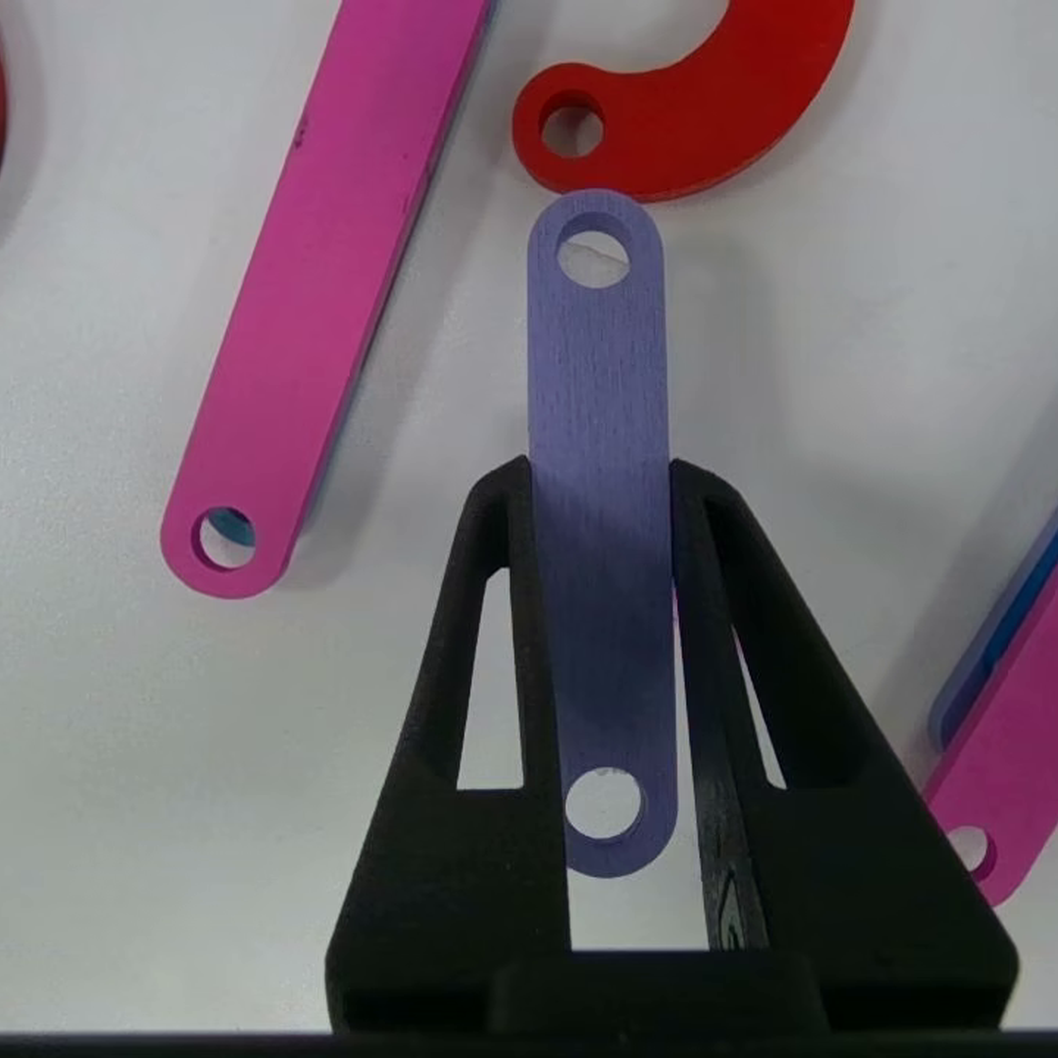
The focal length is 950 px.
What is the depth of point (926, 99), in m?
0.149
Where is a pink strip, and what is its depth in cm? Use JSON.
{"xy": [332, 279], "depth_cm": 14.2}
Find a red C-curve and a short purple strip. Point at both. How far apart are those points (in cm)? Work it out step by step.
Red C-curve: pixel (691, 106), depth ≈ 14.2 cm
Short purple strip: pixel (597, 440), depth ≈ 12.1 cm
Offset in the image plane ≈ 5.4 cm
Depth offset = 14.2 − 12.1 = 2.1 cm
Distance = √(offset in the image plane² + depth offset²) = √(5.4² + 2.1²) = 5.8 cm
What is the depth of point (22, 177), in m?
0.148
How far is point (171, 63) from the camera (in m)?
0.147
